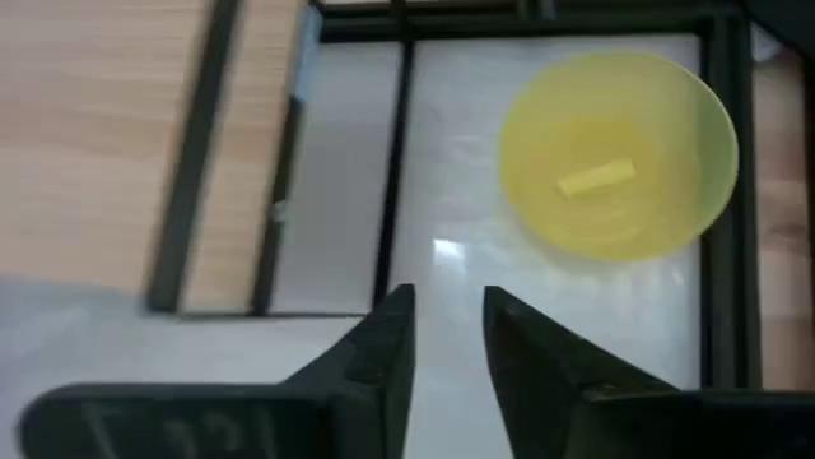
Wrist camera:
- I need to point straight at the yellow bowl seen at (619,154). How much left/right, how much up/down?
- Right 12.6 cm, up 0.9 cm.
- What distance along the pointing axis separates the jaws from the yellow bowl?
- 17.2 cm.
